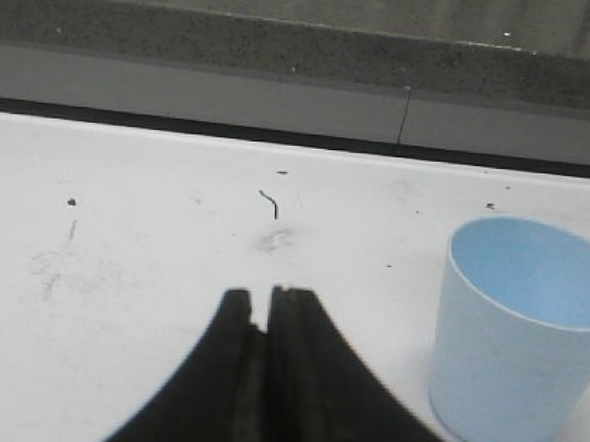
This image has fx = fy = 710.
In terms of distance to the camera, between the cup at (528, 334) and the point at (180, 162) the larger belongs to the point at (180, 162).
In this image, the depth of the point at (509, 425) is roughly 30.5 centimetres.
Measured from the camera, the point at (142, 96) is 52.2 centimetres away.
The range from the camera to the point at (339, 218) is 46.0 centimetres.
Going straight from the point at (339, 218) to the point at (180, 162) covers 12.0 centimetres.
